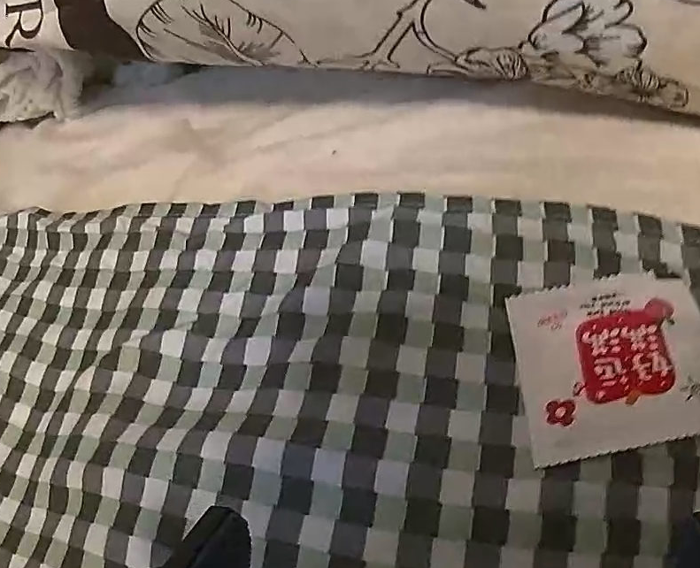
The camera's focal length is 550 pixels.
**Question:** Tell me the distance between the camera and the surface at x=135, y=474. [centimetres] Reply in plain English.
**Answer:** Approximately 16.3 centimeters.

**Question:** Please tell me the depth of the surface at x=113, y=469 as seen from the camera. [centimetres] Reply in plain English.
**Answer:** Its depth is about 16.6 centimeters.

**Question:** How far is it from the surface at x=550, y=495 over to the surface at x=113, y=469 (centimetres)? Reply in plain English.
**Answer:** Straight line: 14.1 centimeters.

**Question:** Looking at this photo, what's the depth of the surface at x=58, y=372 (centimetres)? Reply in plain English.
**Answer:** 20.4 centimeters, roughly.

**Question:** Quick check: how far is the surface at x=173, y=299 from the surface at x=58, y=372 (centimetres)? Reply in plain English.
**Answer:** Around 6.0 centimeters, point to point.

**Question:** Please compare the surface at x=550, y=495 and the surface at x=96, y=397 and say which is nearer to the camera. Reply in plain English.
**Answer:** The surface at x=550, y=495 is in front.

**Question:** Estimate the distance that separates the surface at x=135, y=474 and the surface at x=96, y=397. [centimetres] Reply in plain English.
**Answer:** It's about 4.3 centimeters.

